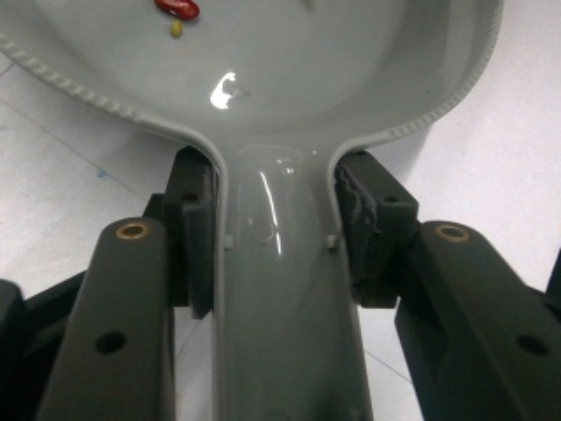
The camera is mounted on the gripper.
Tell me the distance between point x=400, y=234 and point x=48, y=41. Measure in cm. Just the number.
10.0
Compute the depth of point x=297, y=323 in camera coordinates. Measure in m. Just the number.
0.077
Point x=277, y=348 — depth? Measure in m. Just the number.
0.075
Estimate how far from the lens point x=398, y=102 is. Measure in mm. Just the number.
117
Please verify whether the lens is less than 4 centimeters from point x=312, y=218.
nope
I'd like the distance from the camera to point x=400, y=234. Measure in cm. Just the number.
8.0
